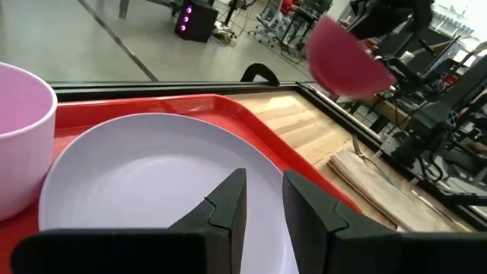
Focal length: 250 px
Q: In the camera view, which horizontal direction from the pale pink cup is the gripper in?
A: Right.
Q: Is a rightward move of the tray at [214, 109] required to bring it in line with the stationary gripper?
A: Yep.
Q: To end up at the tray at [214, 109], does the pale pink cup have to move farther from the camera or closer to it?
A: Farther.
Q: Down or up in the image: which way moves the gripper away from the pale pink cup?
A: Down.
